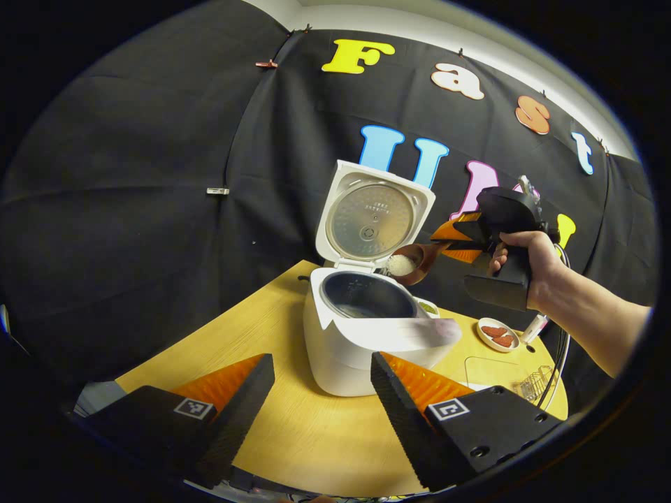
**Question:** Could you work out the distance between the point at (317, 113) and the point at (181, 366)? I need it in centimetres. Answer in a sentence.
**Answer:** Taking depth into account, the point at (317, 113) and the point at (181, 366) are 100 cm apart.

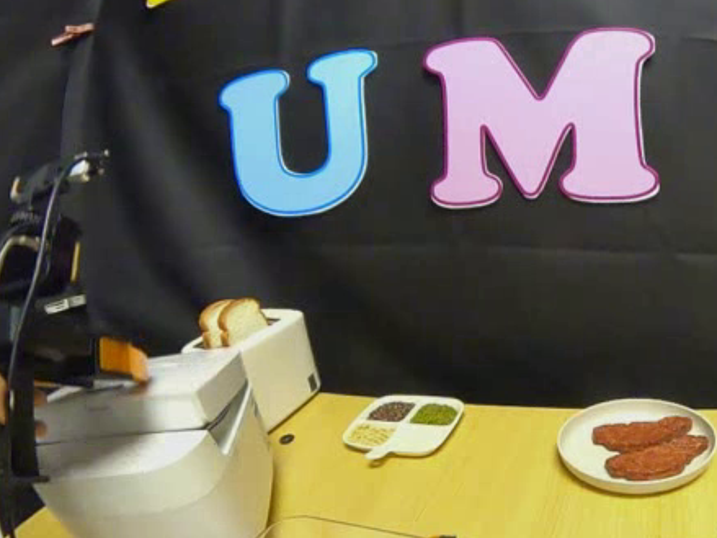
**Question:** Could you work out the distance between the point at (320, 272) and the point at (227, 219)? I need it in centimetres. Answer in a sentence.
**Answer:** Taking depth into account, the point at (320, 272) and the point at (227, 219) are 23 cm apart.

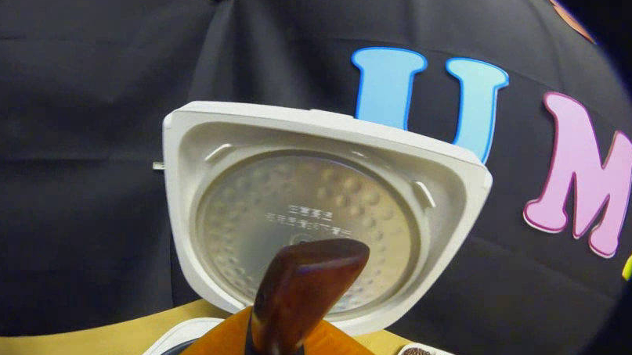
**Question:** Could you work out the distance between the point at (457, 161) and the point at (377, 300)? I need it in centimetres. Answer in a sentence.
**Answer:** Taking depth into account, the point at (457, 161) and the point at (377, 300) are 15 cm apart.

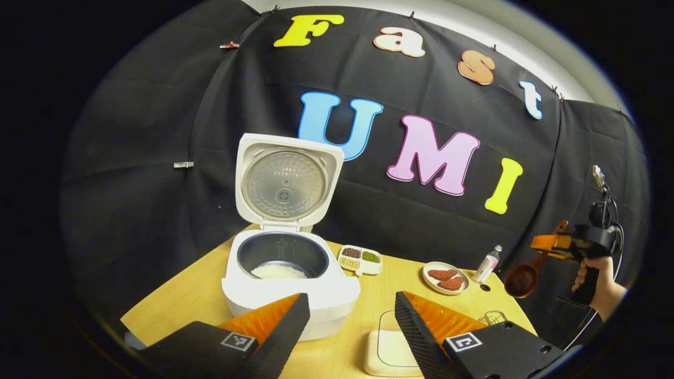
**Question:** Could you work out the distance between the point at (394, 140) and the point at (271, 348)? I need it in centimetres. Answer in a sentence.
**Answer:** Taking depth into account, the point at (394, 140) and the point at (271, 348) are 77 cm apart.

